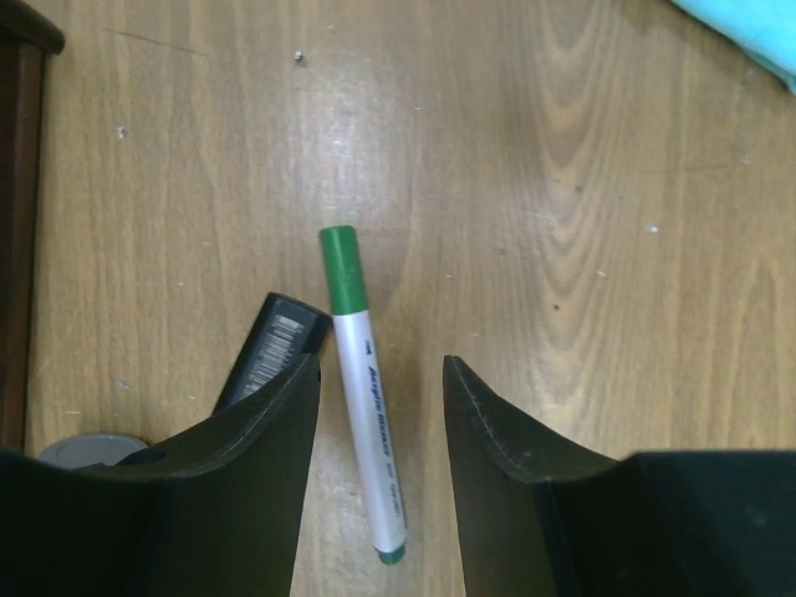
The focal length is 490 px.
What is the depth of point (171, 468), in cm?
6.7
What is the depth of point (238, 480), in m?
0.074
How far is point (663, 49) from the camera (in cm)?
17.3
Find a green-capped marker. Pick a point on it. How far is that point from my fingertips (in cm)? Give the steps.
Where the fingertips would meet: pixel (380, 366), depth ≈ 14.9 cm
Green-capped marker: pixel (338, 241), depth ≈ 16.8 cm
Ahead = object depth - fingertip depth = 16.8 - 14.9 = 1.9 cm
Right of the fingertips ≈ -1.5 cm
Down from the fingertips ≈ -4.0 cm
Distance = √(ahead² + right² + down²) = √(1.9² + (-1.5)² + (-4.0)²) = 4.7 cm
